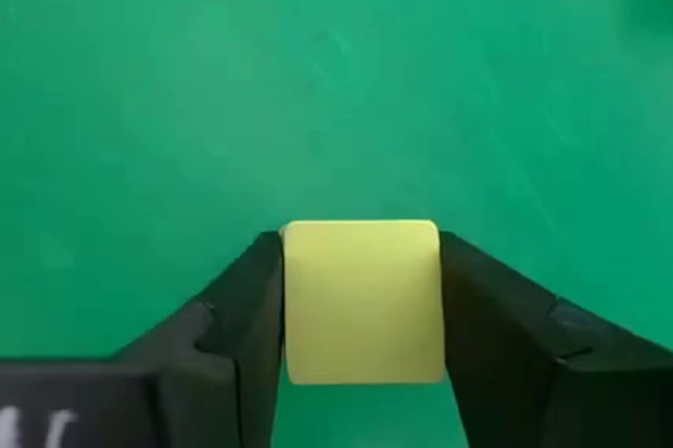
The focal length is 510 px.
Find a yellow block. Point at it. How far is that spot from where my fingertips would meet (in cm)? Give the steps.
Where the fingertips would meet: at (356, 251), depth: about 10.9 cm
Yellow block: at (364, 315), depth: about 9.3 cm
Ahead = object depth - fingertip depth = 9.3 - 10.9 = -1.6 cm
Right of the fingertips: about 0.0 cm
Down from the fingertips: about 0.9 cm
Straight-line distance = sqrt(ahead^2 + right^2 + down^2) = sqrt((-1.6)^2 + 0.0^2 + 0.9^2) = 1.8 cm
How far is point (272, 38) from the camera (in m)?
0.17
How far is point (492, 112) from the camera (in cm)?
17.0
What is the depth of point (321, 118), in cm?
16.6
